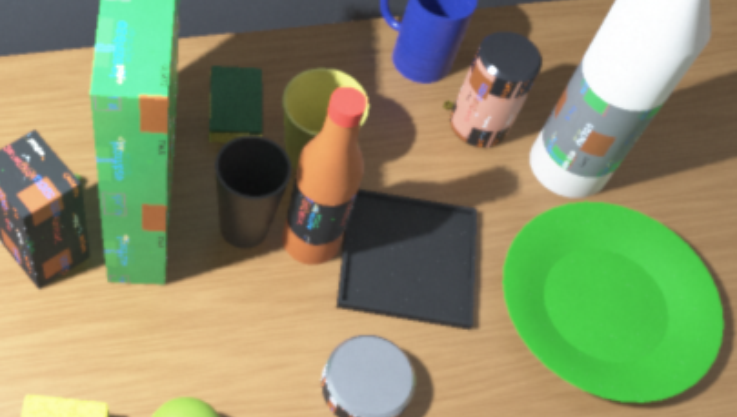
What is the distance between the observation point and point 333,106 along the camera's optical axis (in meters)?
0.829

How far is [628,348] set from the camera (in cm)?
102.5

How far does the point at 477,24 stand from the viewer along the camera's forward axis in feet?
4.026

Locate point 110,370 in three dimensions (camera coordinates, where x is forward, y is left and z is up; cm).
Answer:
(91.1, 24.3, -15.2)

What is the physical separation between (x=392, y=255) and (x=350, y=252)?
43 mm

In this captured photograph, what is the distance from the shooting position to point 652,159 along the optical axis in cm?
116.5

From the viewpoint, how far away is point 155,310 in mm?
952

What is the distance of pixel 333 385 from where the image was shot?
909mm

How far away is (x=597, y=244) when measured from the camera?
108.3 cm

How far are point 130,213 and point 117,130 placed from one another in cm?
12.3

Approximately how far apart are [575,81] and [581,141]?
0.205ft

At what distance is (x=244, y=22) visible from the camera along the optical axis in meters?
1.318

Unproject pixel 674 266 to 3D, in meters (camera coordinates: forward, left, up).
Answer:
(1.077, -0.315, -0.062)

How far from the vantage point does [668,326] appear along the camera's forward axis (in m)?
1.046

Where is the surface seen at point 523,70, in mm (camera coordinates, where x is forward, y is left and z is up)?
(1035, -153, 138)
